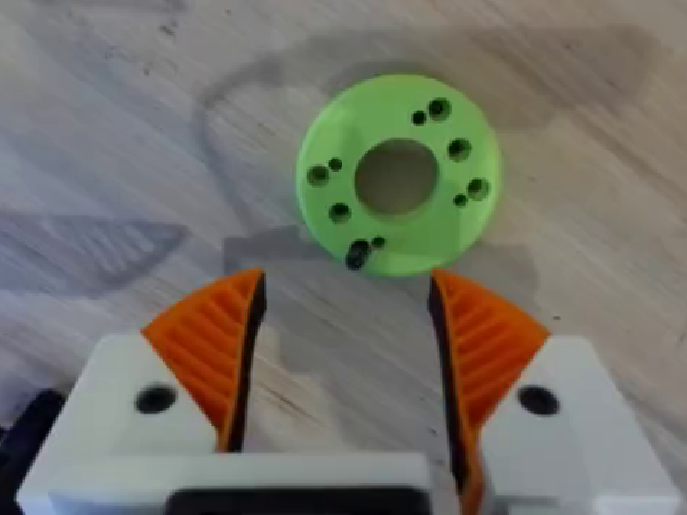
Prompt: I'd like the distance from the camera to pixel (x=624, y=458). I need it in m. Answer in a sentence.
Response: That's 0.117 metres.

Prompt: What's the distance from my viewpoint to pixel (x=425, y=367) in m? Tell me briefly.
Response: About 0.283 metres from the camera.

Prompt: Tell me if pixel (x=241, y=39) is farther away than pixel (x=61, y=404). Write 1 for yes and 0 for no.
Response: 0

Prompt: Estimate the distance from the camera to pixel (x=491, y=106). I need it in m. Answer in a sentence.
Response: That's 0.237 metres.

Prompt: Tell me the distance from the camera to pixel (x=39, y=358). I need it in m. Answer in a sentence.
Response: That's 0.284 metres.

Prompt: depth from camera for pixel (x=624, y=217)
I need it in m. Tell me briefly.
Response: 0.254 metres from the camera.

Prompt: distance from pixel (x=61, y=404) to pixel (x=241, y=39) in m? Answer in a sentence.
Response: I get 0.217 metres.

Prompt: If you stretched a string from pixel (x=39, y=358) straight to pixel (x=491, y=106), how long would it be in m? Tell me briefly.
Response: Close to 0.266 metres.

